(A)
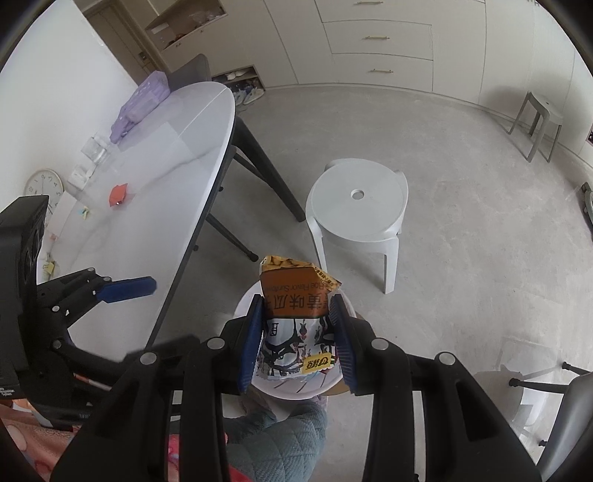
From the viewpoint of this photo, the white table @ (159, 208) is 32.8cm away.
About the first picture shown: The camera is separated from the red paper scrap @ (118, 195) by 38.5cm.
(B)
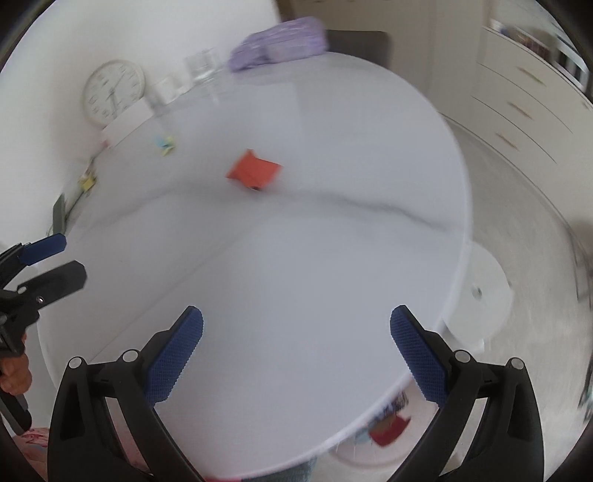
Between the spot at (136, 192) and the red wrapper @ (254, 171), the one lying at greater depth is the spot at (136, 192).
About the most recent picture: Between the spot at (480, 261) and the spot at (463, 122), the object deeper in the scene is the spot at (463, 122).
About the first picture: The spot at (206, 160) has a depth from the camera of 33.7cm.
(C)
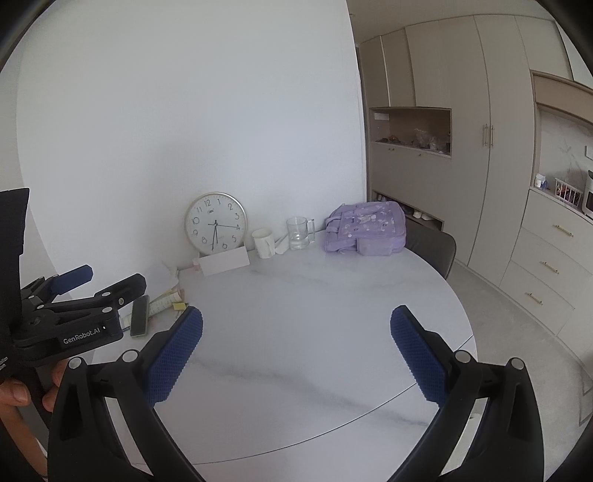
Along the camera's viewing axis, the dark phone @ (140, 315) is 63.0cm out.
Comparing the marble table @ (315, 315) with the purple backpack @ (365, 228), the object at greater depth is the purple backpack.
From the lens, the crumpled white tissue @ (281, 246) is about 95.1cm away.
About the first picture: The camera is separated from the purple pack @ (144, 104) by 63.7cm.
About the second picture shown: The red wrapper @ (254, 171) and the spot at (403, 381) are 30.3cm apart.
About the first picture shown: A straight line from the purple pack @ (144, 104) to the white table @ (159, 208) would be 70.2cm long.
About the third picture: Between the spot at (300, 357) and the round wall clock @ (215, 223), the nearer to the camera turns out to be the spot at (300, 357).
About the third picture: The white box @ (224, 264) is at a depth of 86.5cm.
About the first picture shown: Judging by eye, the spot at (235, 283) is 111.6cm from the camera.
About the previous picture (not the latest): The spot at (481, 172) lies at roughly 111.7cm from the camera.
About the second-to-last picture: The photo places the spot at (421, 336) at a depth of 7.6cm.
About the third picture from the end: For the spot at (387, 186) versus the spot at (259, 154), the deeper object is the spot at (259, 154).
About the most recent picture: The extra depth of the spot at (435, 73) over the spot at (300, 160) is 38.0cm.
